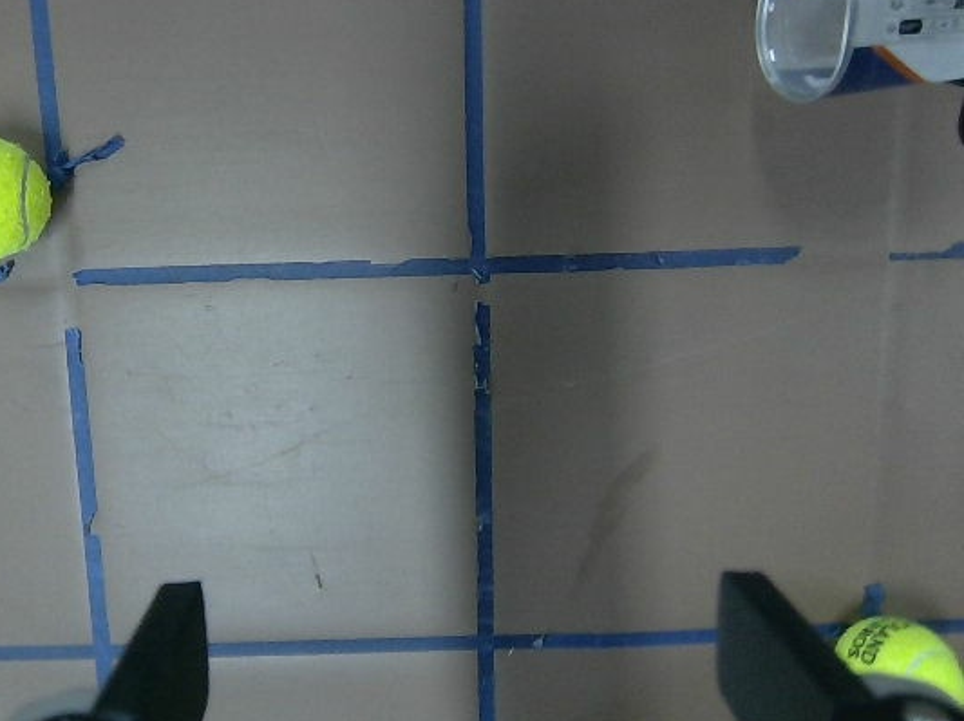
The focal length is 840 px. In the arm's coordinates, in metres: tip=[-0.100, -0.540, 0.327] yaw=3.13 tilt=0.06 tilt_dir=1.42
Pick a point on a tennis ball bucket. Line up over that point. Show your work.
Tennis ball bucket: at (861, 9)
Going straight down, the gripper lands at: (416, 302)
Error right in the image ≈ 0.189 m
Error up in the image ≈ 0.144 m
Image right, in the arm's axes = (cos(yaw), sin(yaw)) = (cos(3.13), sin(3.13)) = (-1.000, 0.012)
Image up, in the arm's axes = (-sin(yaw), cos(yaw)) = (-0.012, -1.000)
Move = error right * image right + error up * image up = 0.189 * (-1.000, 0.012) + 0.144 * (-0.012, -1.000) = (-0.191, -0.142) m
Target = tip + move = (-0.100, -0.540) + (-0.191, -0.142) = (-0.291, -0.682) m
Length of the move = sqrt((-0.191)^2 + (-0.142)^2) = 0.238 m
Lined up to begin with (within 0.02 m)? 0.238 >= 0.02, so no
